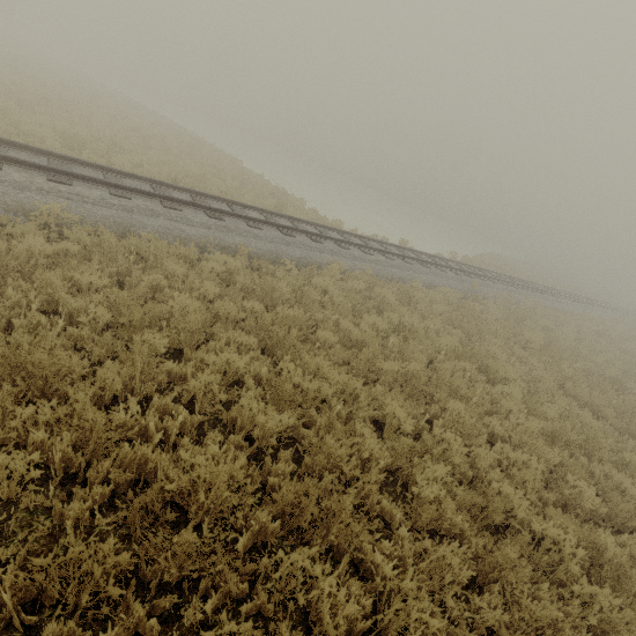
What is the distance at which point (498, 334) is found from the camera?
37.5 ft

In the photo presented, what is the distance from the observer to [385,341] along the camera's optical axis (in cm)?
879

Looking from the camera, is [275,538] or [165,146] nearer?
[275,538]

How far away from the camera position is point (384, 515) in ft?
14.9

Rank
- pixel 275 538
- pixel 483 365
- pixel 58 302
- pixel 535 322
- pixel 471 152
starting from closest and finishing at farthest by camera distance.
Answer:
pixel 275 538 → pixel 58 302 → pixel 483 365 → pixel 535 322 → pixel 471 152

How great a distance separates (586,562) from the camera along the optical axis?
186 inches

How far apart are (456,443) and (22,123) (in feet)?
57.3

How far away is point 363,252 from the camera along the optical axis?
14.4m

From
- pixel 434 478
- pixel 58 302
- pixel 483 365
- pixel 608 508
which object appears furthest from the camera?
pixel 483 365

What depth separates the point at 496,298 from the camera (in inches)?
695

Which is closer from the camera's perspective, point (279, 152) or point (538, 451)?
point (538, 451)

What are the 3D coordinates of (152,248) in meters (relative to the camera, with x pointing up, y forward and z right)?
(1.39, 7.55, -3.30)

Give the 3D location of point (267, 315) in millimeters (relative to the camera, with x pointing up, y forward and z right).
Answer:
(49, 6663, -888)

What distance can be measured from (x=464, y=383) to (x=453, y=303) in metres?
7.18

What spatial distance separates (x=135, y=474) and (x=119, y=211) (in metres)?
7.19

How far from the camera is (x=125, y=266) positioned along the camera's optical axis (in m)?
7.32

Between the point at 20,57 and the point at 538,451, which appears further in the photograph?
the point at 20,57

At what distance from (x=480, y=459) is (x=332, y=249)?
891 centimetres

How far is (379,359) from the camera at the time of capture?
23.8 ft

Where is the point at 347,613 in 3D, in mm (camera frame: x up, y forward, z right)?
(-2497, 3072, 253)
